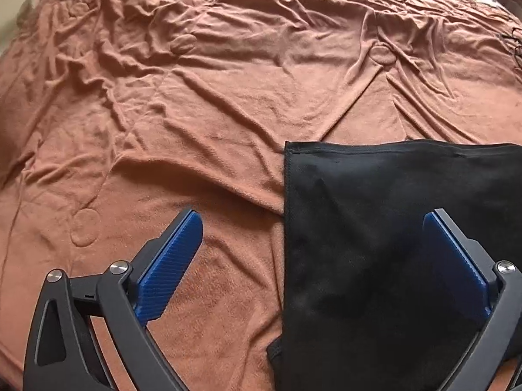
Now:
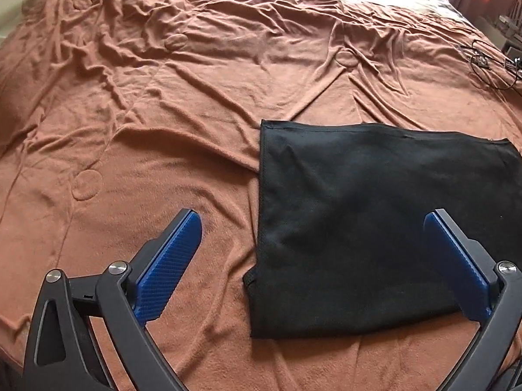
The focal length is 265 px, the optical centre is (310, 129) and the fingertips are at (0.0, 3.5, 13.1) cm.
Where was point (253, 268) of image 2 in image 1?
[278, 338]
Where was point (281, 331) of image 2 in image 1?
out of view
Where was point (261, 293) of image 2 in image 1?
[288, 366]
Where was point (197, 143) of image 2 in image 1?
[205, 178]
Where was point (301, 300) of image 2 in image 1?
[336, 371]
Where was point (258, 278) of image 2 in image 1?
[285, 350]
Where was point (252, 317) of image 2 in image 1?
[278, 390]
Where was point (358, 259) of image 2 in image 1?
[403, 319]
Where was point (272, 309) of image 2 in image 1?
[301, 384]
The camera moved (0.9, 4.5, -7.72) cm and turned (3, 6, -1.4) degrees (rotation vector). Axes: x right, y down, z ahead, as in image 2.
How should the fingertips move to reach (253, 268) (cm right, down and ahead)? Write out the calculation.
Match in image 1: (278, 338)
Lens distortion: too large to triangulate
Estimated depth ≈ 23.4 cm
Right of the camera ≈ -5.7 cm
Down from the camera ≈ 13.9 cm
Offset = (right, down, depth) - fingertips = (-5.7, 13.9, 23.4) - (0.0, 3.5, 13.1) = (-5.7, 10.4, 10.3) cm
If I closed now, would that point be between the fingertips? no
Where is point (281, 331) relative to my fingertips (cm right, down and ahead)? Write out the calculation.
Match in image 1: out of view, so can't triangulate
Estimated depth ≈ 19.0 cm
Right of the camera ≈ -2.7 cm
Down from the camera ≈ 18.6 cm
Offset = (right, down, depth) - fingertips = (-2.7, 18.6, 19.0) - (0.0, 3.5, 13.1) = (-2.7, 15.1, 5.9) cm
If I closed now, would that point be between the fingertips? no
